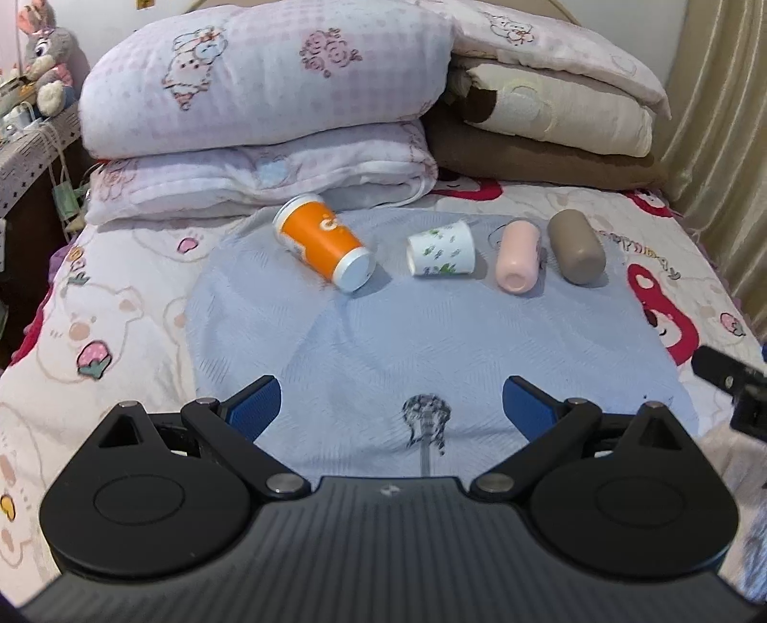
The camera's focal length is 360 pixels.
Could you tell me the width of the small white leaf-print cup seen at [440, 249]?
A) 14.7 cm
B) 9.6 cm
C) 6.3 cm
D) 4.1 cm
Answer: C)
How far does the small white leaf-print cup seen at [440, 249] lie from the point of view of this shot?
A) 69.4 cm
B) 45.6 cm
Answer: B)
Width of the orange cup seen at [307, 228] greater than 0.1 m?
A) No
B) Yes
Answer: A)
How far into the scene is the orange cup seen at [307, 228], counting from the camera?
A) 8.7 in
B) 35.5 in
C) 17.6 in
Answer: C)
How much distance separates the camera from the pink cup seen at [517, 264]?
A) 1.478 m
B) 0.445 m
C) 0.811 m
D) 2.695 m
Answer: B)
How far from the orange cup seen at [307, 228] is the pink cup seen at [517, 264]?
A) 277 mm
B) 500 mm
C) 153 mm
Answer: A)
